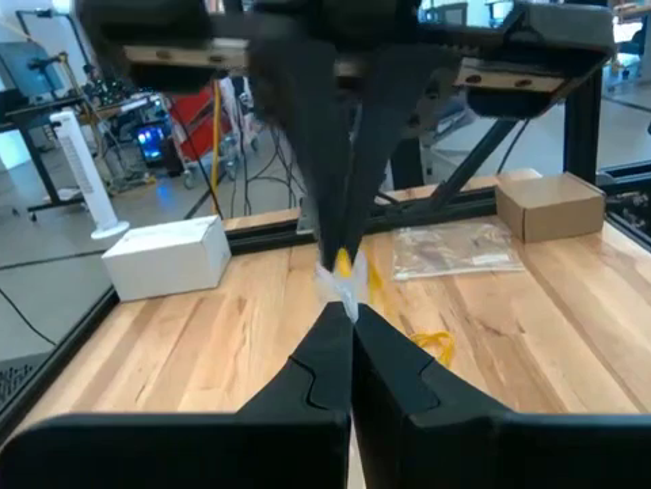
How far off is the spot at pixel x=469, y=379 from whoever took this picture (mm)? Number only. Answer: 402
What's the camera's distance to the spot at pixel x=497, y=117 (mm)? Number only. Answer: 202
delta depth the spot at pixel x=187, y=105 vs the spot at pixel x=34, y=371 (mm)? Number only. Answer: 2949
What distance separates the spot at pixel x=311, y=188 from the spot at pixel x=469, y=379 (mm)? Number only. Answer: 317
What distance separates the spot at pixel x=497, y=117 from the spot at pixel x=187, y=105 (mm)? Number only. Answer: 3615
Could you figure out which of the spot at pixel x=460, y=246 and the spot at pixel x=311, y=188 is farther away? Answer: spot at pixel x=460, y=246
